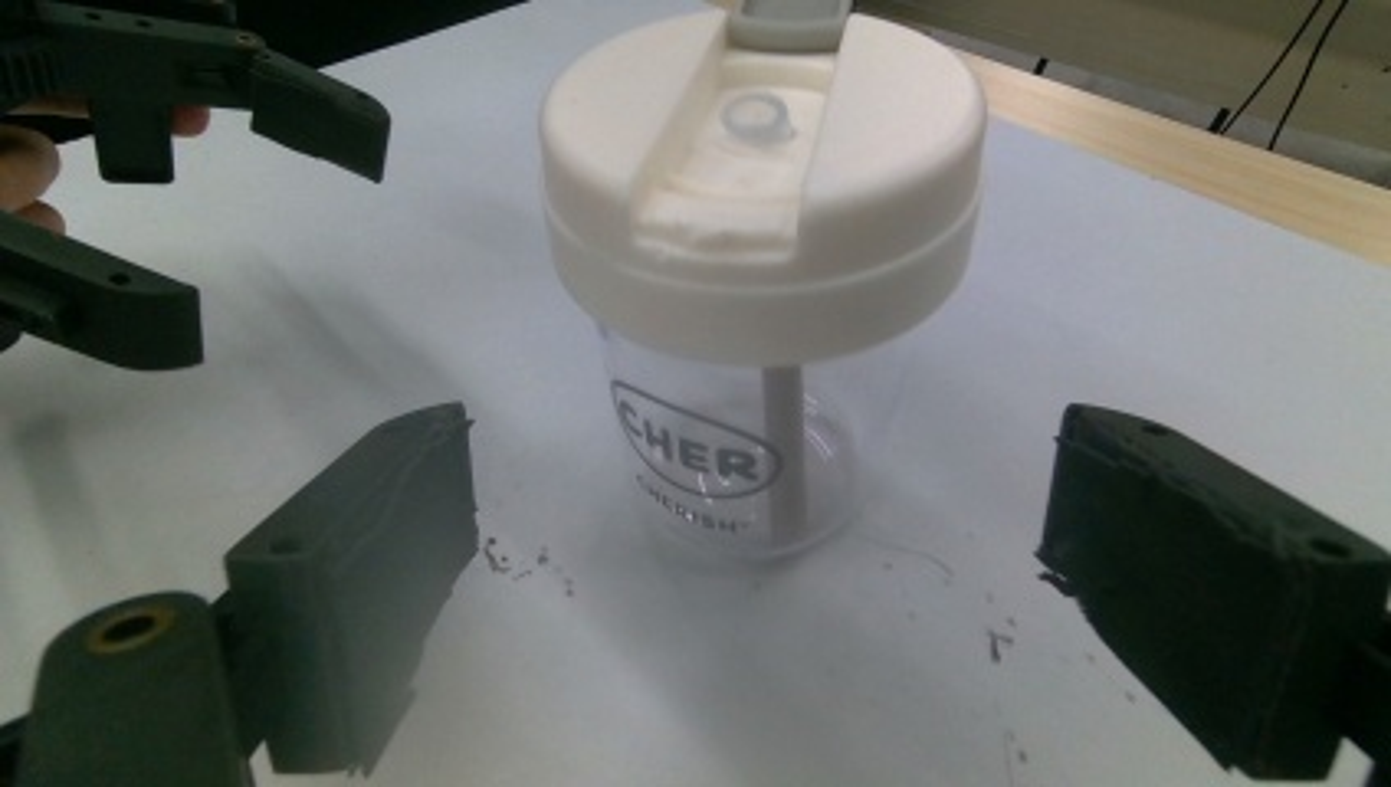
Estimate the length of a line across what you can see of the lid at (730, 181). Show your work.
Real size ≈ 7.0 cm
Edges: (546, 181), (975, 181)
Apparent size = 975 - 546 = 429 px
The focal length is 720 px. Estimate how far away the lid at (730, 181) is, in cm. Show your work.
Distance from the camera = focal length * real size / apparent size = 720 * 7.0 / 429 = 11.7 cm
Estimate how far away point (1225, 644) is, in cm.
7.0
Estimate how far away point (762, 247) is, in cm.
10.6
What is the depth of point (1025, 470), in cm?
20.7
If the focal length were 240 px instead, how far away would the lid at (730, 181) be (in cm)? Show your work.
Distance from the camera = focal length * real size / apparent size = 240 * 7.0 / 429 = 3.9 cm
